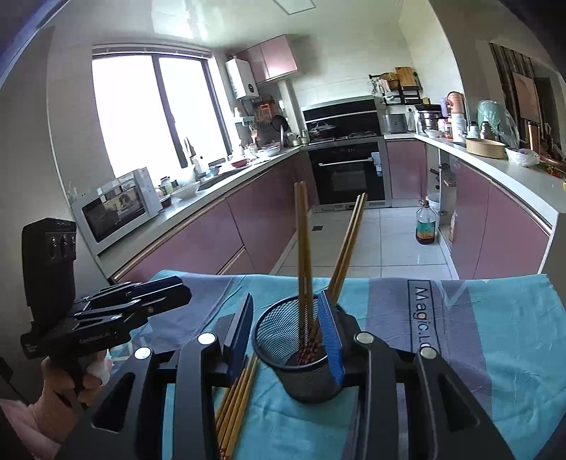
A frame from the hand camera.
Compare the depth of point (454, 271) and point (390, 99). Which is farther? point (390, 99)
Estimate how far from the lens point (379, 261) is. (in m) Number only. 1.52
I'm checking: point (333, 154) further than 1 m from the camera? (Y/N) Y.
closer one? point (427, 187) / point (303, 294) point (303, 294)
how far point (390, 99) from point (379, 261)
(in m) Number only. 2.00
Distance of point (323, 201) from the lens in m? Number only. 2.47
